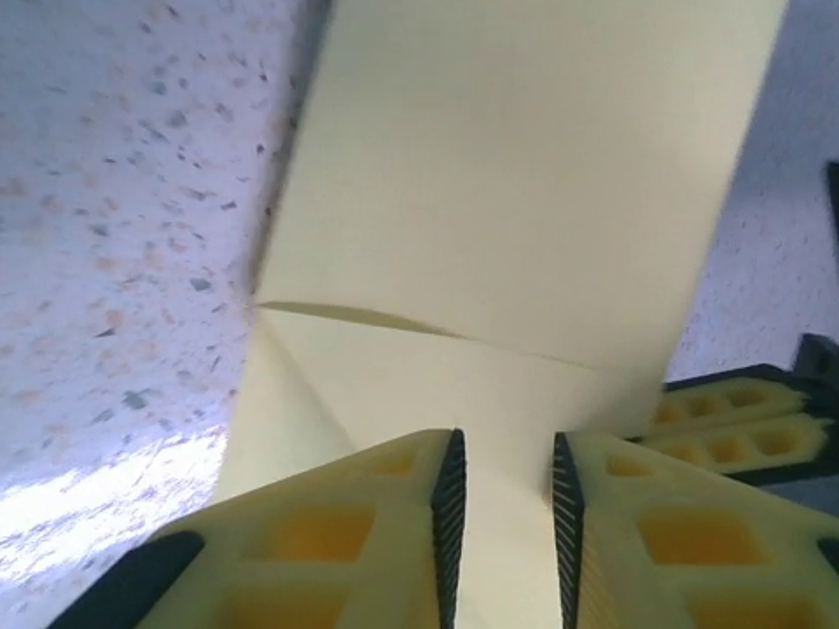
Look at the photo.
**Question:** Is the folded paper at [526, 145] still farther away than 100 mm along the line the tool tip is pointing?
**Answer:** no

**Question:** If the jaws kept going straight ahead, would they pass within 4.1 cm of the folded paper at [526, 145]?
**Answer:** yes

